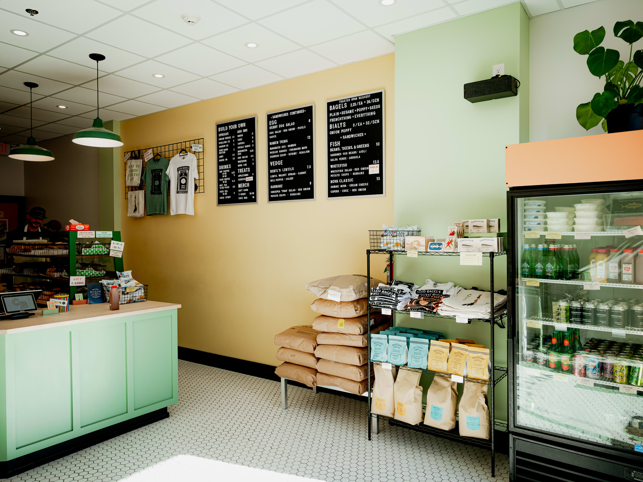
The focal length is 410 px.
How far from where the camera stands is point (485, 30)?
321cm

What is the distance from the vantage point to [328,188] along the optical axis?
4301 millimetres

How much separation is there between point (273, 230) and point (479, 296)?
2560 mm

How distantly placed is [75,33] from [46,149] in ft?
12.5

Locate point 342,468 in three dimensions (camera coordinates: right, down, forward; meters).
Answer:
(0.15, 1.60, 2.86)

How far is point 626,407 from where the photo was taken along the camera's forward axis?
7.90 feet

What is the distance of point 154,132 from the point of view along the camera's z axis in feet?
19.5

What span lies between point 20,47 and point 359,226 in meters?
3.61

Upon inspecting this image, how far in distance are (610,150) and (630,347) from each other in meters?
1.23

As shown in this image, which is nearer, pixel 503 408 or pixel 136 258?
pixel 503 408

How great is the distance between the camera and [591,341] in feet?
8.76

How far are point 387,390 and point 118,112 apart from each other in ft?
17.4

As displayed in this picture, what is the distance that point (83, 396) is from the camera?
3180 mm

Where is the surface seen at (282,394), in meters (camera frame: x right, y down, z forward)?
(-0.38, 1.47, 3.90)

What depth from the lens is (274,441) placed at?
10.7 ft

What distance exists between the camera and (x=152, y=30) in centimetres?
347

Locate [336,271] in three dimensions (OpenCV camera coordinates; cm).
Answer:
(16, 32, 430)

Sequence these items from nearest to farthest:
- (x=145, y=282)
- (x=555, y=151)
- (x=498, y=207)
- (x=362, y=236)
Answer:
(x=555, y=151), (x=498, y=207), (x=362, y=236), (x=145, y=282)

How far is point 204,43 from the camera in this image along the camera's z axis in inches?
146

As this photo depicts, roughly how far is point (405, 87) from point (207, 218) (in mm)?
3075

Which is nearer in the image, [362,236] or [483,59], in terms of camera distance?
[483,59]

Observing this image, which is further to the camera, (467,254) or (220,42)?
(220,42)

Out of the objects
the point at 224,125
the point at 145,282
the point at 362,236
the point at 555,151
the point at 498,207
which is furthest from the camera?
the point at 145,282
